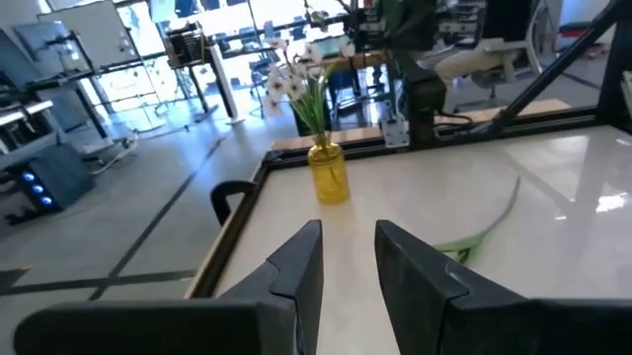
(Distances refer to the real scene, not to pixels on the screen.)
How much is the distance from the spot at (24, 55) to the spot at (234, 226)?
383.6 centimeters
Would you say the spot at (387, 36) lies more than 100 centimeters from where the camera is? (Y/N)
N
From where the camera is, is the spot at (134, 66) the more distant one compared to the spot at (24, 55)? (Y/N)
Y
